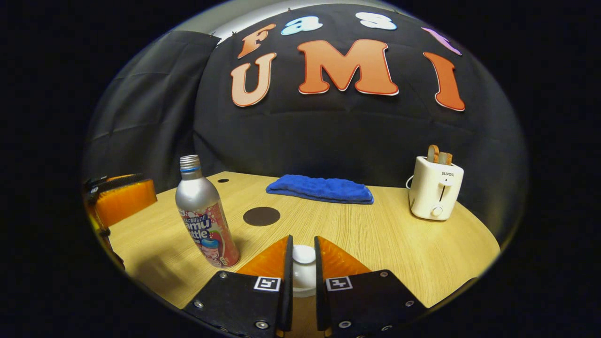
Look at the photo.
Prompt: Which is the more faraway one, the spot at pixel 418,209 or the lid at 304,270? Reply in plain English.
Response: The spot at pixel 418,209 is further.

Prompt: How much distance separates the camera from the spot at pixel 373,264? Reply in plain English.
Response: 7.3 inches, roughly.

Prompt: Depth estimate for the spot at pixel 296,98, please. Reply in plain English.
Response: Somewhere near 20.4 inches.

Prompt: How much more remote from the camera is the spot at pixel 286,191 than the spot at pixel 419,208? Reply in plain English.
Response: Just about 8.6 inches.

